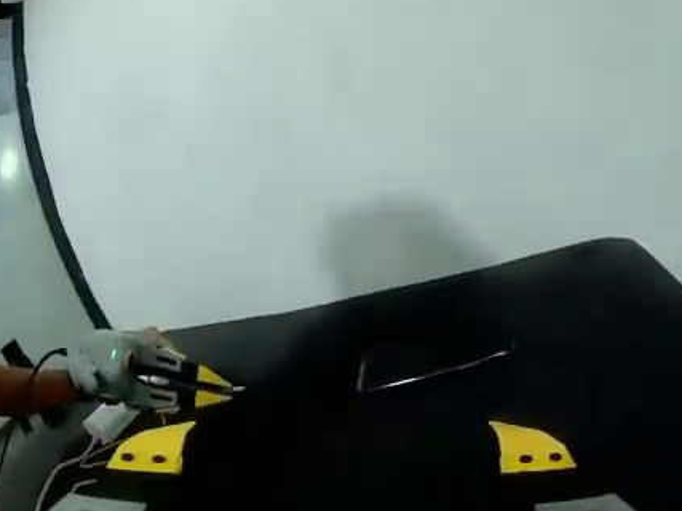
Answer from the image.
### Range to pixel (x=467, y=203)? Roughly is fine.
about 45 centimetres

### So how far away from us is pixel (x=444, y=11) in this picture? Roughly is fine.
about 35 centimetres

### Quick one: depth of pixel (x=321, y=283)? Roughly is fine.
about 59 centimetres

